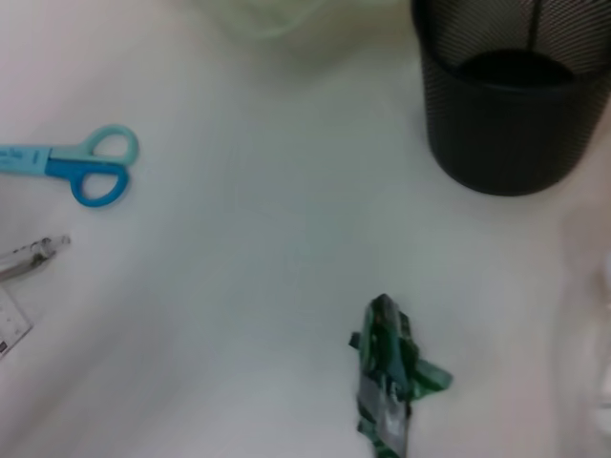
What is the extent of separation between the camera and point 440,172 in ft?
0.996

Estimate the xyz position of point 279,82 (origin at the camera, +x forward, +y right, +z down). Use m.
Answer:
(0.342, -0.019, -0.087)

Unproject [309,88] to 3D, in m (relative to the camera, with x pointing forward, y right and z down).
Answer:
(0.336, -0.001, -0.083)

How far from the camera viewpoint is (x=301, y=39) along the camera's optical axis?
34.7 centimetres

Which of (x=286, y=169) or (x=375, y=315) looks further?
(x=286, y=169)

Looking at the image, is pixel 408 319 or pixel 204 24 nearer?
pixel 408 319

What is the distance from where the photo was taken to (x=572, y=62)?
0.289 metres

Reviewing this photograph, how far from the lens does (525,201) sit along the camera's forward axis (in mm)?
290

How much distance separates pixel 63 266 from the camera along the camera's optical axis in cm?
33.4

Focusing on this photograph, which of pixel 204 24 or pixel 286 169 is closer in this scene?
pixel 286 169

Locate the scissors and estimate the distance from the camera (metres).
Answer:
(81,167), 0.345 metres

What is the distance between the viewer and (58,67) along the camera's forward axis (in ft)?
1.250

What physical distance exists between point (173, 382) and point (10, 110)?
0.215m

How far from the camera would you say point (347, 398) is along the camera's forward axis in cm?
27.8

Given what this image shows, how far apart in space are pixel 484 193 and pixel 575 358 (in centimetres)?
8.8

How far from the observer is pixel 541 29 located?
0.930 ft

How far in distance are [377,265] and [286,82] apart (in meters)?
0.124

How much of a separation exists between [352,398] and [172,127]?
19.0cm
